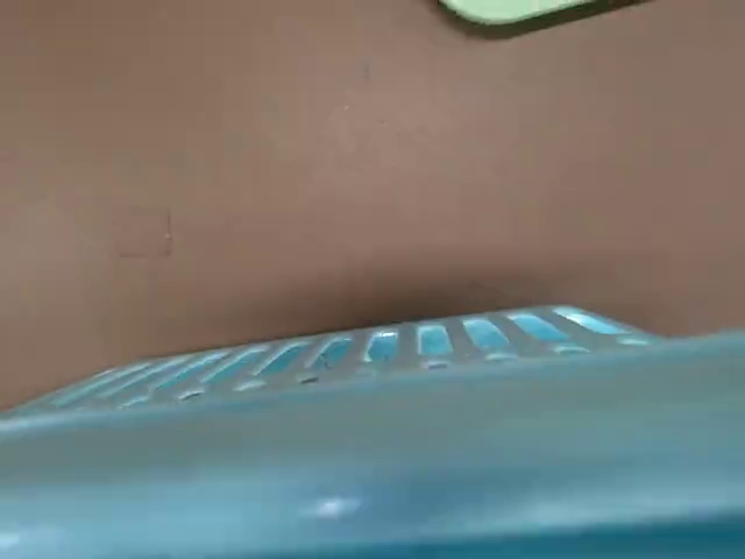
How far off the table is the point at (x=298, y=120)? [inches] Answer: 0 inches.
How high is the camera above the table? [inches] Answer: 8 inches.
